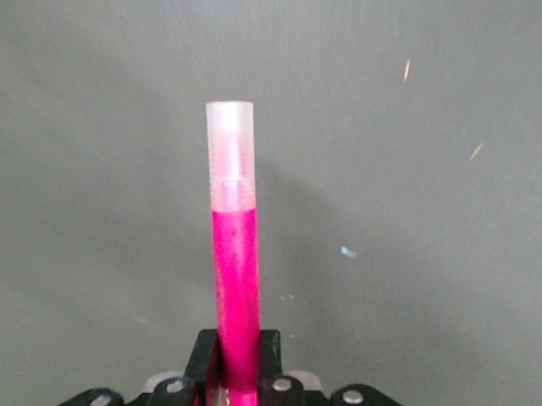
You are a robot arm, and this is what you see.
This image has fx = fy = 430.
**i need the depth for the spot at pixel (249, 275)
Use cm. Return JSON.**
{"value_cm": 13.6}

**Quick one: depth of the spot at pixel (433, 211)? Use cm. Return JSON.**
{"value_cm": 21.9}

**I'd like the distance from the camera to the spot at pixel (283, 69). Use cm. Return JSON.**
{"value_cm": 21.5}

**Let me know the depth of the spot at pixel (435, 398). Use cm. Return JSON.**
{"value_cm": 23.7}

**I'm wondering how far the spot at pixel (466, 327) is from the spot at pixel (283, 69). Use cm. Return JSON.**
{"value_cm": 16.8}

